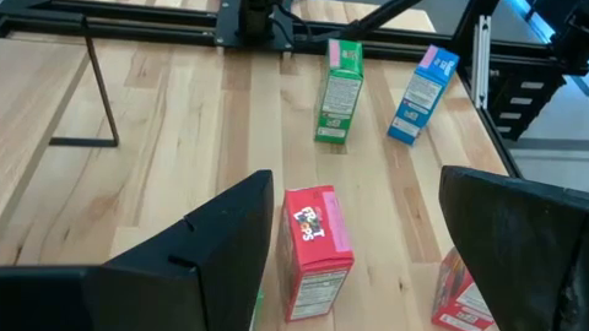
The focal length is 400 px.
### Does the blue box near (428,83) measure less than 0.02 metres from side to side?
no

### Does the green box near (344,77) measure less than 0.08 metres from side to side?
yes

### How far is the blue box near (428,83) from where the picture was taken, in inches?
Roughly 19.8 inches.

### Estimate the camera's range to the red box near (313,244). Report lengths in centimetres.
30.9 centimetres or so.

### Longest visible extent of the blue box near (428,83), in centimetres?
I'd guess 14.0 centimetres.

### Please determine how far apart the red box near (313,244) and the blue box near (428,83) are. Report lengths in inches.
Somewhere around 11.0 inches.

